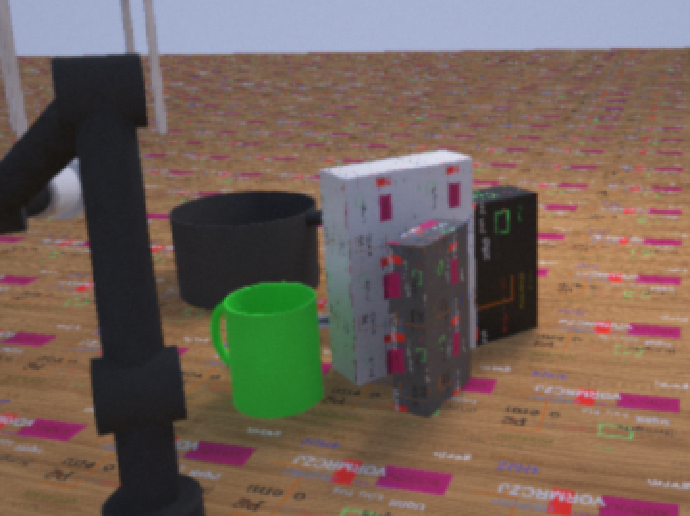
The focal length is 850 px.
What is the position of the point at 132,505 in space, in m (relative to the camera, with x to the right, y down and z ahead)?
(-0.154, 0.180, 0.648)

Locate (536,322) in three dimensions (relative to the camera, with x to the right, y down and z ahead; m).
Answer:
(0.229, 0.077, 1.002)

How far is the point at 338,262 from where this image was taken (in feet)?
2.876

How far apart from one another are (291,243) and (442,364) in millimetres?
359

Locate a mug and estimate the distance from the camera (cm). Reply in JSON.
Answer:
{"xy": [270, 349], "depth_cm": 82.0}

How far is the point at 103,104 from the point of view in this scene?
620 mm

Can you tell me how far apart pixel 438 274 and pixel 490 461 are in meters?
0.175

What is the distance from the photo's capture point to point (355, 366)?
88.8 cm

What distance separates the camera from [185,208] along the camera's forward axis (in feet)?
4.025

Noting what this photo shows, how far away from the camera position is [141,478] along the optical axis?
0.638 m

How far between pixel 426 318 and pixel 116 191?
309 millimetres

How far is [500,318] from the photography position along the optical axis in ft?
3.196

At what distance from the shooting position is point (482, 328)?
3.168ft

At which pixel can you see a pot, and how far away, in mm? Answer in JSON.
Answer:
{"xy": [243, 247], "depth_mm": 1097}

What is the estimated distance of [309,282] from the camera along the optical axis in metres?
1.165

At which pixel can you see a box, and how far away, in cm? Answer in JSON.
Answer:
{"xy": [505, 262], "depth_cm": 95.8}
